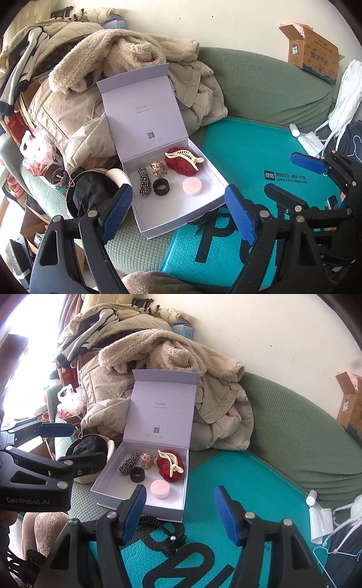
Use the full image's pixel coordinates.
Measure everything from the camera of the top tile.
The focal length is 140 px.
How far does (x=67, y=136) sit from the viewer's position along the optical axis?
0.366 meters

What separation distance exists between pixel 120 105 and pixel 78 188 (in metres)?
0.319

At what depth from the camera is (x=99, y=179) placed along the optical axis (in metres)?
0.367

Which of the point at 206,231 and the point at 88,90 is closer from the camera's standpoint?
the point at 206,231

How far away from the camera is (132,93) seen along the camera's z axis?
1.457ft

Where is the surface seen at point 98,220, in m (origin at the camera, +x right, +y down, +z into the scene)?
(-0.051, 0.046, 0.067)

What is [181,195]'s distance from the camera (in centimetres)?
40.0

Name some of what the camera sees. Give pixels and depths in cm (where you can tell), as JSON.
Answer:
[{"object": "cardboard box", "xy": [314, 49]}, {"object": "fleece", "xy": [127, 52], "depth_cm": 35.7}, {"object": "checkered scrunchie", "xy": [144, 183], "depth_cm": 40.2}, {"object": "open white box", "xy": [210, 174], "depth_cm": 42.2}, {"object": "gold clip", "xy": [158, 169], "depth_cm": 42.8}, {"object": "black-and-white hat", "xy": [95, 192], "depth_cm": 32.9}]

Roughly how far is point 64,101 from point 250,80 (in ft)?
2.731

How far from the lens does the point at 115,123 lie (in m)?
0.428

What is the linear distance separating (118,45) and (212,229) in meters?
0.642

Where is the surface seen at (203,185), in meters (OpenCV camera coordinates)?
(0.076, 0.122, 0.416)

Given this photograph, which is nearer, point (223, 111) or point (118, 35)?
point (118, 35)

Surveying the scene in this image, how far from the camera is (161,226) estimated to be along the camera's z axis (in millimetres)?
284

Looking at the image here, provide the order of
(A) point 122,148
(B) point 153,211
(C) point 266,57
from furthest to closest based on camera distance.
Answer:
1. (C) point 266,57
2. (A) point 122,148
3. (B) point 153,211

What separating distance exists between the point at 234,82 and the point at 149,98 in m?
0.459

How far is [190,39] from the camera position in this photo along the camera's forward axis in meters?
0.523

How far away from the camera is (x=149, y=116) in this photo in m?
0.461
